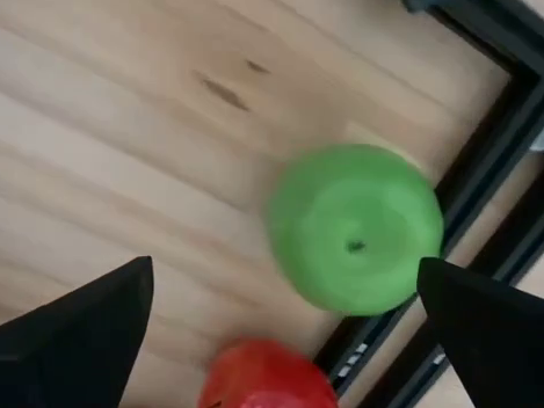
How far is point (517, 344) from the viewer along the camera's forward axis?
0.242 feet

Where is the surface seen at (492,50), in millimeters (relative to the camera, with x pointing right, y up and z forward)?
(119, 83, 206)

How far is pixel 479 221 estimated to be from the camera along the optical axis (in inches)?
9.37

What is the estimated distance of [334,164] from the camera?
16.6 cm

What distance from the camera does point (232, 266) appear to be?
0.743 feet

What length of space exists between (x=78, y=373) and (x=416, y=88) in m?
0.207

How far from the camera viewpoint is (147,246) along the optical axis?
214mm

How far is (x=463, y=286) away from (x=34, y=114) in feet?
0.661

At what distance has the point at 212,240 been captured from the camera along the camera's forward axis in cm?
21.9

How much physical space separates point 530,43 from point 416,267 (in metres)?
0.133

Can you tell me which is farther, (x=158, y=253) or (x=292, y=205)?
(x=158, y=253)

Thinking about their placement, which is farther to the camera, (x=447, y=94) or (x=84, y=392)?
(x=447, y=94)

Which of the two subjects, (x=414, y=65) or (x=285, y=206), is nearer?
(x=285, y=206)

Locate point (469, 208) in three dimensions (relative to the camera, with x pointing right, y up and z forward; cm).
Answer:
(11.1, -0.2, 21.6)

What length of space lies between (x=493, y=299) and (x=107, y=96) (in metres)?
0.184

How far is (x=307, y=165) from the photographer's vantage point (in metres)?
0.176

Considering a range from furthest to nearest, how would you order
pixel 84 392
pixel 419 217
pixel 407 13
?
pixel 407 13 → pixel 419 217 → pixel 84 392

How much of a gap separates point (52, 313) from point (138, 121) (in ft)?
0.470

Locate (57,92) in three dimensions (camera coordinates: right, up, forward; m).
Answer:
(-0.108, 0.056, 0.182)

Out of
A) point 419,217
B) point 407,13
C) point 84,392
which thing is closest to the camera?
point 84,392

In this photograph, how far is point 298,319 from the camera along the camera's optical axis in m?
0.246

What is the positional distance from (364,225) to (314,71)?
0.297 ft

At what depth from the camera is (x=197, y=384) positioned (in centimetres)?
25.1
